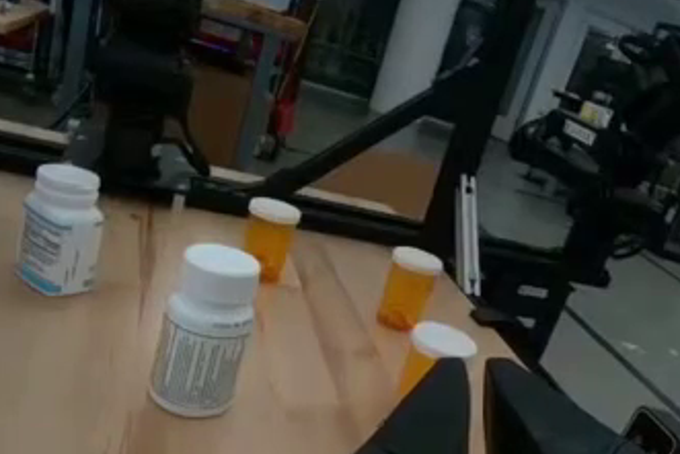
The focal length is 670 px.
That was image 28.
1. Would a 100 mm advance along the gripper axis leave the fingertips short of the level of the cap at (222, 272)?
Yep.
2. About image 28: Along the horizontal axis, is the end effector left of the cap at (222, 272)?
Nope.
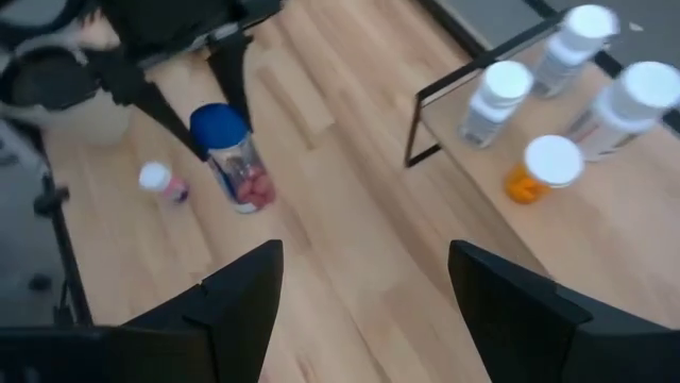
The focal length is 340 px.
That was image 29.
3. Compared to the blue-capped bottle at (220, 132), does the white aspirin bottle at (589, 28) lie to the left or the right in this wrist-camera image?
Right.
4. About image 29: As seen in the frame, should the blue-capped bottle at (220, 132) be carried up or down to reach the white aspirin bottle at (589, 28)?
Up.
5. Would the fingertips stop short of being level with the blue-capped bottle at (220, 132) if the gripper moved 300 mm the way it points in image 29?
Nope.
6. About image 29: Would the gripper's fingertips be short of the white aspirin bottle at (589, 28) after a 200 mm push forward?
Yep.
